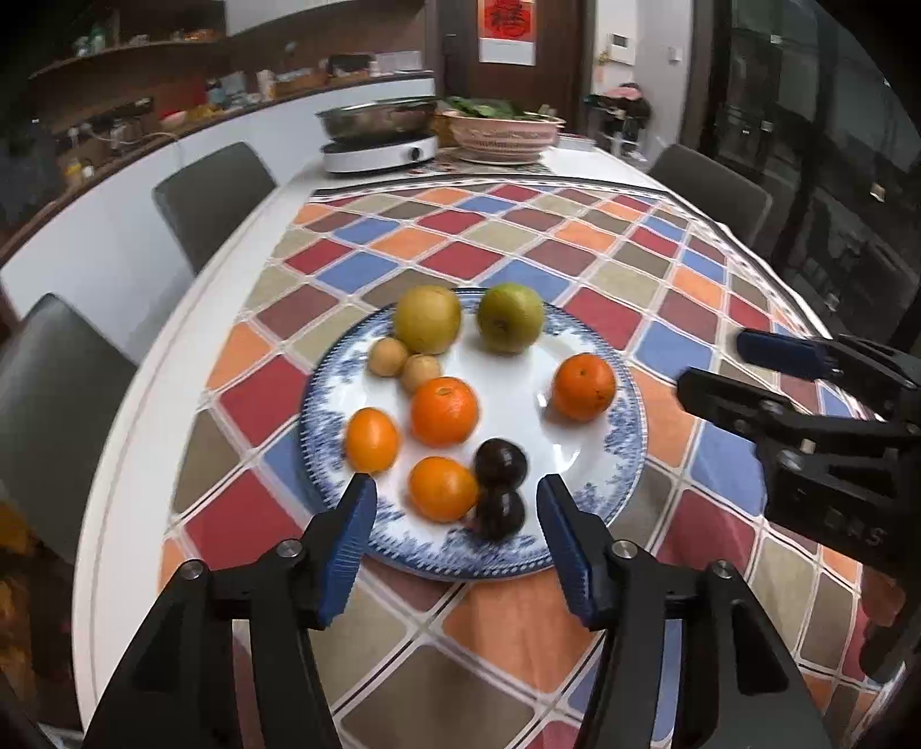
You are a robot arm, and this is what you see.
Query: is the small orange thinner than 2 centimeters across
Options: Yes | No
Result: No
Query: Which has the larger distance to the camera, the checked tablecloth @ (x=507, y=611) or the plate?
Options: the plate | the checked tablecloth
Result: the plate
